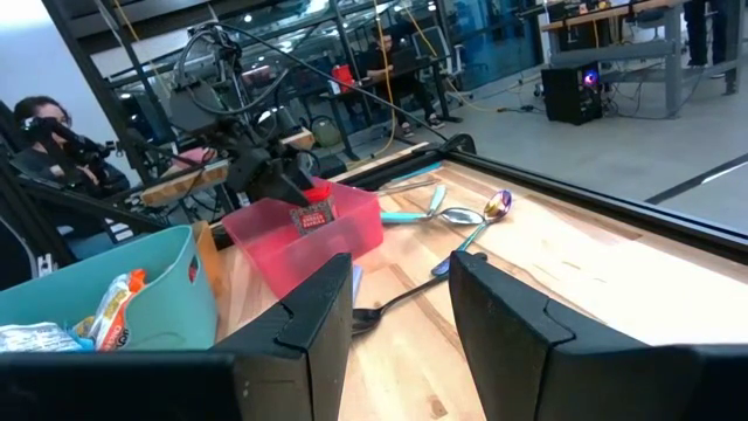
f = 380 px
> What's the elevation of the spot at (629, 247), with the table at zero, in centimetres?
0.0 cm
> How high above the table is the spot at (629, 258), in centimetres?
0.0 cm
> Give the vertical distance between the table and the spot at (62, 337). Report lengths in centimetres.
8.4 cm
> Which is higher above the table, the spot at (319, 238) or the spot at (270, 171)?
the spot at (270, 171)
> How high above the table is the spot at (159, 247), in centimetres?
10.1 cm
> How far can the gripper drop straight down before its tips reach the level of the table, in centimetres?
18.6 cm
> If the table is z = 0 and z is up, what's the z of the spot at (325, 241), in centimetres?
4.6 cm
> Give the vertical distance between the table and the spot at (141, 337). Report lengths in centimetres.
8.1 cm
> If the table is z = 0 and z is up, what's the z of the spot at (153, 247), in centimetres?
10.4 cm
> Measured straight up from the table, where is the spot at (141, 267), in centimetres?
8.6 cm
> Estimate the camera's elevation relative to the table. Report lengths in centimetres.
24.7 cm
